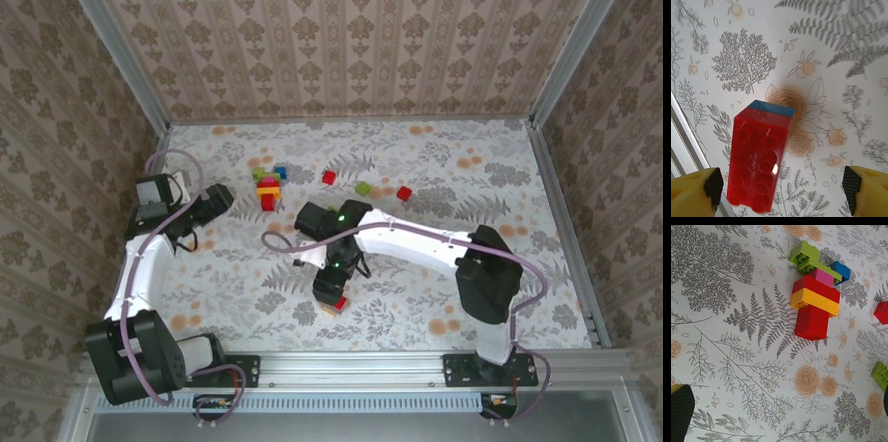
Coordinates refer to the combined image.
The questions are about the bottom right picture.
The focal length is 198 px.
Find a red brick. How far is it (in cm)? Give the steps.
Pixel: (812, 322)
Opposite edges: (796, 320), (827, 326)
Size in the image = sqrt((827 - 796)^2 + (326 - 320)^2) = 32 px
Real size ≈ 4.2 cm
Distance from the camera = focal length * real size / size in the image = 198 * 4.2 / 32 = 26.0 cm
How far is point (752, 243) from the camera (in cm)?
26.9
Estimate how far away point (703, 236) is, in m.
0.24
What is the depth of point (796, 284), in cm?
28.4
